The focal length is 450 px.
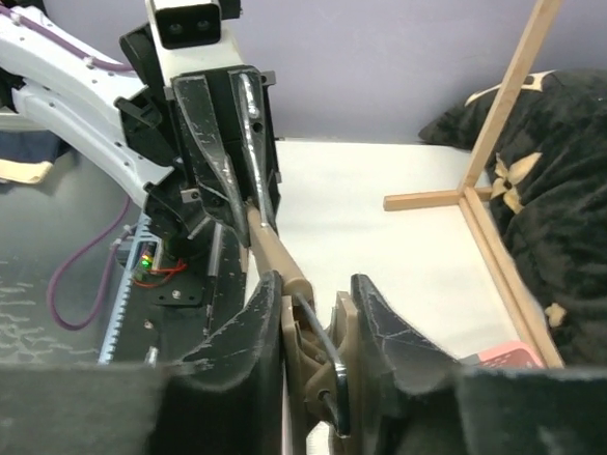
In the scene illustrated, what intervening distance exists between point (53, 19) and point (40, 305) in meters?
0.451

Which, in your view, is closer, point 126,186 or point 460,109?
point 126,186

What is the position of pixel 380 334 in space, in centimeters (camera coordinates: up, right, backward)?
(-2.2, 1.6, -9.1)

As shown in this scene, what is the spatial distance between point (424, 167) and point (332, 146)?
0.565ft

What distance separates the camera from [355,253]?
68.2cm

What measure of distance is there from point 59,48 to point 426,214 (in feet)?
1.803

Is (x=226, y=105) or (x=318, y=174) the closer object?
(x=226, y=105)

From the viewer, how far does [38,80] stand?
1.643 feet

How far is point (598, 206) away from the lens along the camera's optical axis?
535mm

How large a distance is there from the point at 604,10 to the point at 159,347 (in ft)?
2.774

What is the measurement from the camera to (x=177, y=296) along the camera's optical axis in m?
0.619

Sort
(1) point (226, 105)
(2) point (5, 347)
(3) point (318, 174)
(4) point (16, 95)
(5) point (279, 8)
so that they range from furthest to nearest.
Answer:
1. (3) point (318, 174)
2. (5) point (279, 8)
3. (2) point (5, 347)
4. (4) point (16, 95)
5. (1) point (226, 105)

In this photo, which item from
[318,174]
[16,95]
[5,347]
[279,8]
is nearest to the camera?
[16,95]

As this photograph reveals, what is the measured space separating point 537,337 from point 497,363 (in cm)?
8.7

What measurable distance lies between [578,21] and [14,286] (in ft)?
3.115

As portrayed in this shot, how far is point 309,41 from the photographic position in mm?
750

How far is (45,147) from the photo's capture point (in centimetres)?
77.5

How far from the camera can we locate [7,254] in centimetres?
66.3

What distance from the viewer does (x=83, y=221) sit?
0.704 metres

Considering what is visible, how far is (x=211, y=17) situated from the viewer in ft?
0.972

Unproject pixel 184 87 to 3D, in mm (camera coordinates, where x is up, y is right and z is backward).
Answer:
(94, -79, -306)

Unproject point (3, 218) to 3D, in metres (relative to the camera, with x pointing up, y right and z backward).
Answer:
(0.014, -0.455, -0.703)

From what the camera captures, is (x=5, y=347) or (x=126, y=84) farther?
(x=5, y=347)
